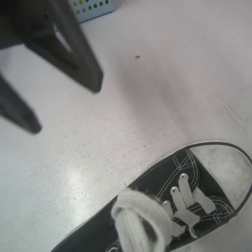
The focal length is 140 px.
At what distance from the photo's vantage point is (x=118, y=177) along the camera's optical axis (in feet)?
0.643

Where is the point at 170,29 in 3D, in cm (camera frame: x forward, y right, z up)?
(32.4, 10.0, 20.3)

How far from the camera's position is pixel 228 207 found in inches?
5.80

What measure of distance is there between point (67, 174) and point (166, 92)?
8.03 inches

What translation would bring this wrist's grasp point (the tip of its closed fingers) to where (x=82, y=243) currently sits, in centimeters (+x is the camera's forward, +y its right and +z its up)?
(5.7, -5.3, -6.5)

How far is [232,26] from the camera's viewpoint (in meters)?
0.301

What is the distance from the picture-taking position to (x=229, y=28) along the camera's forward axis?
0.300 m

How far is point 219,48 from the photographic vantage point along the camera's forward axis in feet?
0.911

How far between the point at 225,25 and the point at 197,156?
29.0 centimetres

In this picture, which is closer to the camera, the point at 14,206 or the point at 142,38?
the point at 14,206

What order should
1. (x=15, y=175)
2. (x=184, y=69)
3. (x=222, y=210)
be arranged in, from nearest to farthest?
(x=222, y=210), (x=15, y=175), (x=184, y=69)

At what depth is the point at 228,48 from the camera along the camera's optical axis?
0.903ft

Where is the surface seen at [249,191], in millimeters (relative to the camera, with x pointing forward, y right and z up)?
(165, 147, -73)

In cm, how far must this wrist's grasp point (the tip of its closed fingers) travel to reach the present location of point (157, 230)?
2.0

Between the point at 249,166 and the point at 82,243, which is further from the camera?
the point at 249,166

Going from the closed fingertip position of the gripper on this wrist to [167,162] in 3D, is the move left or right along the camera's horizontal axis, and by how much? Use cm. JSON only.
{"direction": "right", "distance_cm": 4.4}

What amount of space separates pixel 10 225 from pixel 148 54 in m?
0.351

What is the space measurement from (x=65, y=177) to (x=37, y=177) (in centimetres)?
4.6

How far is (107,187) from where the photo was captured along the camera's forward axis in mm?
193

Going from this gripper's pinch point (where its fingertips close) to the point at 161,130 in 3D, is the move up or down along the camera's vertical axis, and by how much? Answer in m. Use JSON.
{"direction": "up", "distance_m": 0.046}

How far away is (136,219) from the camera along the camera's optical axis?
0.077m

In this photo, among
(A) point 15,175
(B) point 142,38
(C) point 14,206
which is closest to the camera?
(C) point 14,206

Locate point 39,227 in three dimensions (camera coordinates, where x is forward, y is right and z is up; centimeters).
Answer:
(18.3, -11.4, -12.5)

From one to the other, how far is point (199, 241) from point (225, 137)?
0.128 m

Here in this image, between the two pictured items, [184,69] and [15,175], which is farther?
[184,69]

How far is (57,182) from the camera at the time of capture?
20.6 cm

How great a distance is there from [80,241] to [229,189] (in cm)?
18.3
